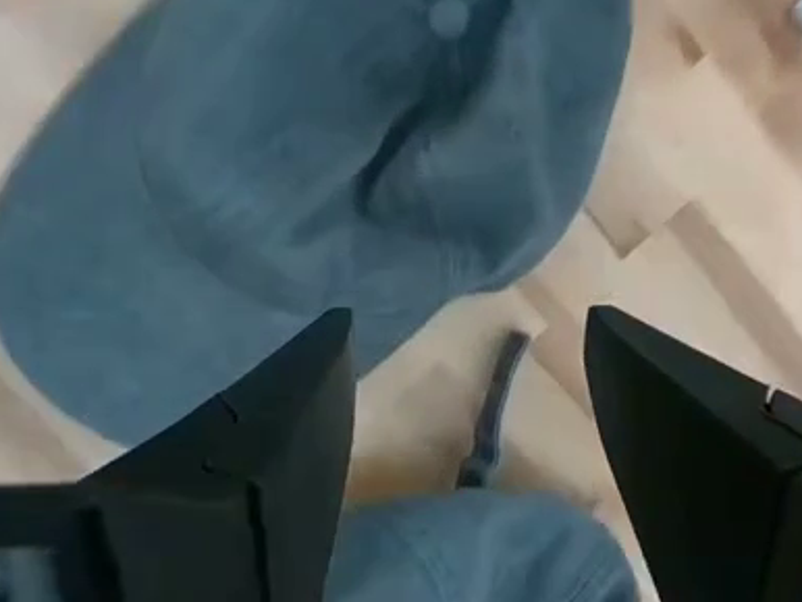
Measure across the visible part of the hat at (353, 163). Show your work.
Real size ≈ 17.8 cm
Edges: (147, 5), (510, 283)
Size in pixels = √((510 − 147)² + (283 − 5)²) = 457 px
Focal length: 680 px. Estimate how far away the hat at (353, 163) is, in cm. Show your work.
Distance = focal length × real size / size in pixels = 680 × 17.8 / 457 = 26.5 cm
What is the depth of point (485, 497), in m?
0.255
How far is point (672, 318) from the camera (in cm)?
29.8
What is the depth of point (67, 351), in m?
0.237
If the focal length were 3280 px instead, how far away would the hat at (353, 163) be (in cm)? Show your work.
Distance = focal length × real size / size in pixels = 3280 × 17.8 / 457 = 127.8 cm
